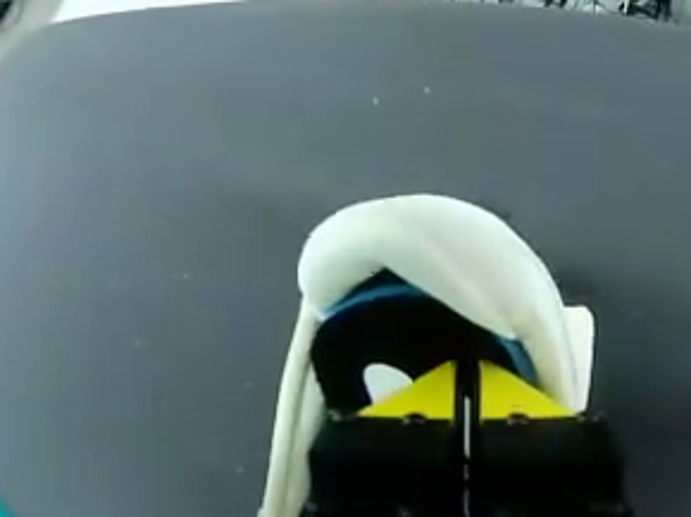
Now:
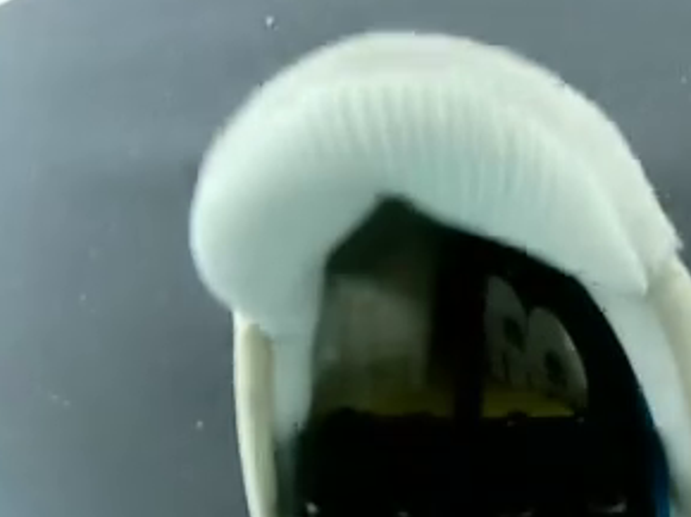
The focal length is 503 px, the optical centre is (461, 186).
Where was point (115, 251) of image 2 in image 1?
[214, 250]
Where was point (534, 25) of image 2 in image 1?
[581, 149]
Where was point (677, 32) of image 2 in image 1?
out of view
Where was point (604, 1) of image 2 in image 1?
[643, 137]
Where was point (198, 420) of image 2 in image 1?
[247, 394]
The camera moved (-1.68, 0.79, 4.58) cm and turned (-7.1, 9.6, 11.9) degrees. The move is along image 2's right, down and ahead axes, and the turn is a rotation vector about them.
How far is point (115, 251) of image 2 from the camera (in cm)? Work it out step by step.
In image 1: (214, 250)
Lens distortion: too large to triangulate
Estimated depth ≈ 16.2 cm
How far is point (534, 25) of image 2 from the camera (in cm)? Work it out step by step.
In image 1: (581, 149)
Lens distortion: too large to triangulate
Estimated depth ≈ 17.3 cm
